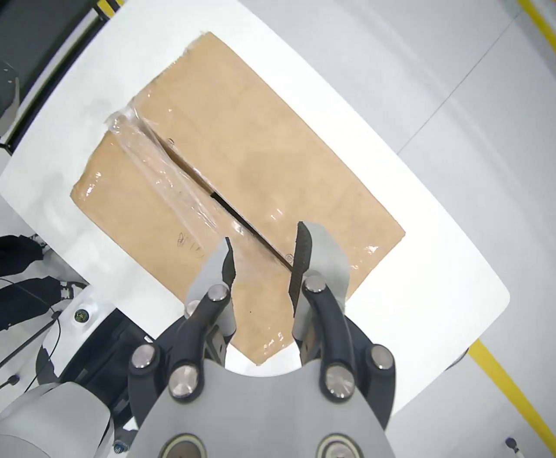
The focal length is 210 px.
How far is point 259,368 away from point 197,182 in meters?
0.41

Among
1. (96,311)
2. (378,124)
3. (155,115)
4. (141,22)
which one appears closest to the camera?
(155,115)

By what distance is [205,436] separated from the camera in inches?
2.03

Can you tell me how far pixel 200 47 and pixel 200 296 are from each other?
254mm

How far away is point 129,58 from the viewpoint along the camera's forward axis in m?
0.35

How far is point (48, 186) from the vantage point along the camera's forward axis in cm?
37.3

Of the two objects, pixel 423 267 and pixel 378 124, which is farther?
pixel 378 124

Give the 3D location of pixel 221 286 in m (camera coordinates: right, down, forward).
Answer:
(-0.023, 0.023, 0.094)

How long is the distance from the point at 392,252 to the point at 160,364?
430 millimetres

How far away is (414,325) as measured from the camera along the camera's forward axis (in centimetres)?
42.7

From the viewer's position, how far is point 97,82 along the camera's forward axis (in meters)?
0.35

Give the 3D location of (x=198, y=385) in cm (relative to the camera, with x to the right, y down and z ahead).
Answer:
(-2.1, 4.3, 6.0)

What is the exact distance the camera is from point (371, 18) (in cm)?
88.4

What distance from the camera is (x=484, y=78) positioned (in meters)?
0.93

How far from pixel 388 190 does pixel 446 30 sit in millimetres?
1241

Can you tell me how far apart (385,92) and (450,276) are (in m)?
0.92

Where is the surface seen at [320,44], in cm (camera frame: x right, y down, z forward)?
(21.8, -86.6, 89.1)

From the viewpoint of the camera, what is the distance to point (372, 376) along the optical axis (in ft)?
0.22

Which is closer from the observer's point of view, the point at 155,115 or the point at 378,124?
the point at 155,115

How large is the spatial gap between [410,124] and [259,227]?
43.79 inches

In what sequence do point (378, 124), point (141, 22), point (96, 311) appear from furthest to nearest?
point (378, 124)
point (96, 311)
point (141, 22)

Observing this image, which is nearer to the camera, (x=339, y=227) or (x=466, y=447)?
(x=339, y=227)

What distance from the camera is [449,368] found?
1.02 metres
